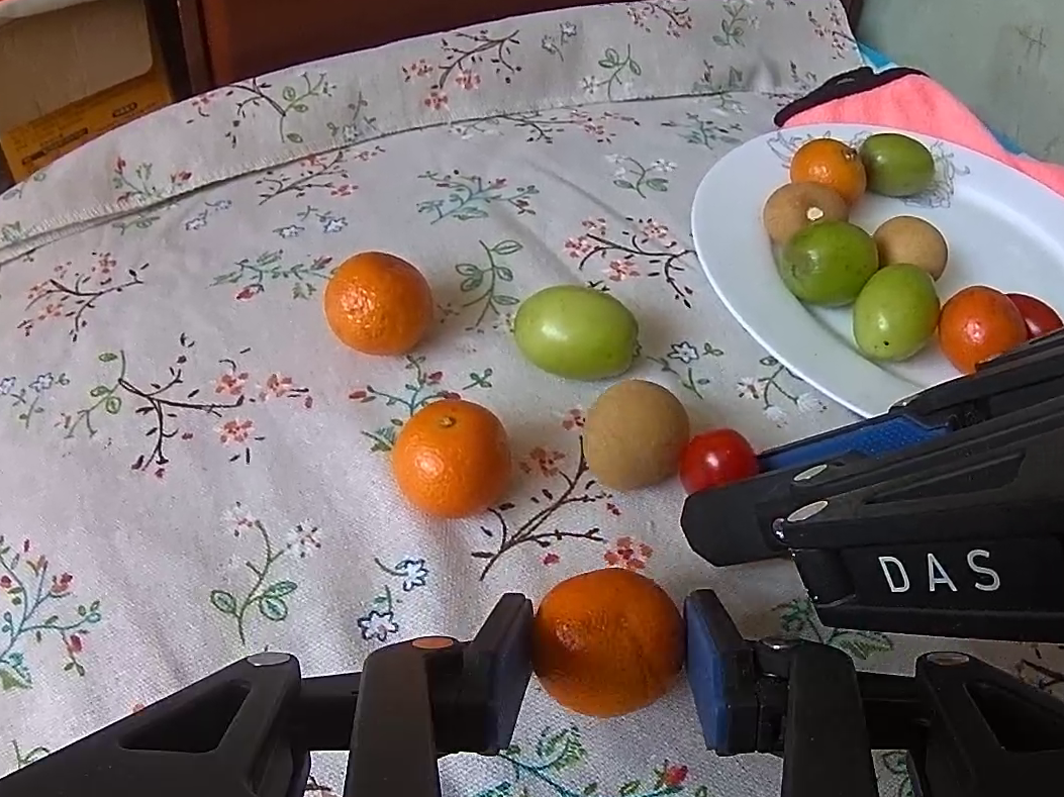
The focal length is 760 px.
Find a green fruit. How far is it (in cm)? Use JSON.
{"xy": [574, 331], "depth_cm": 21.2}
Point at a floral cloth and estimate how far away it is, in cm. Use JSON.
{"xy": [209, 257], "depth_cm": 25.6}
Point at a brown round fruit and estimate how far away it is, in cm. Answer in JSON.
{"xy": [635, 433], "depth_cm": 18.8}
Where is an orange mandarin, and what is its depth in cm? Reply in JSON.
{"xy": [605, 674], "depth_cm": 13.7}
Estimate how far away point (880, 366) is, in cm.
23.2
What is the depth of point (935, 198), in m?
0.308
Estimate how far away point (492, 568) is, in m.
0.182
